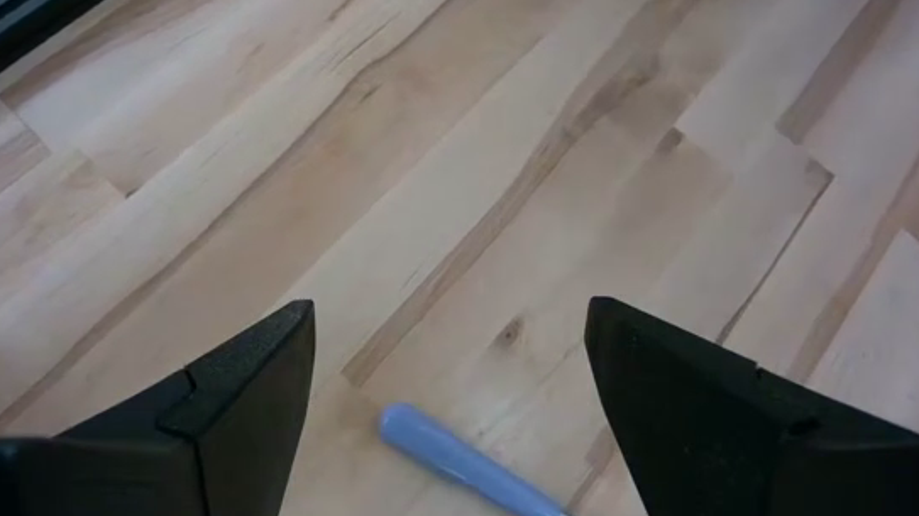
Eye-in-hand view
alignment offset from the tool axis to the blue handle: Left by 0.01 m and down by 0.11 m.
fingertip plane to the blue handle: 0.10 m.
